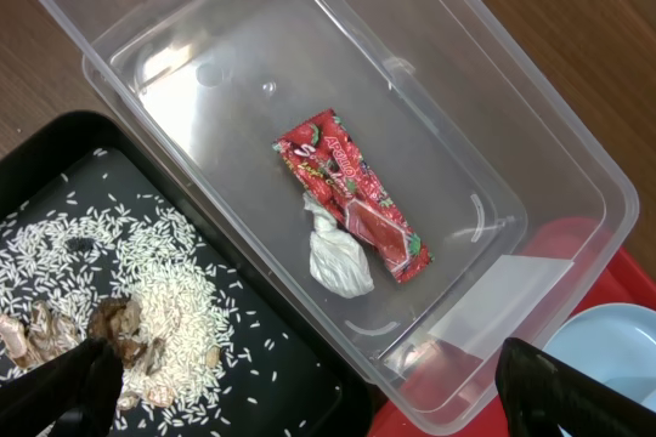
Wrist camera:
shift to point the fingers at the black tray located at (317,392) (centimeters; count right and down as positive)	(0.6, 15.9)
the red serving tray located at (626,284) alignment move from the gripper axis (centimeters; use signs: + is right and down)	(26.6, 12.1)
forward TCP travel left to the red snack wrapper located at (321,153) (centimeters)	20.1
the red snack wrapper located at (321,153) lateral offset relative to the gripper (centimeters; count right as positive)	0.8
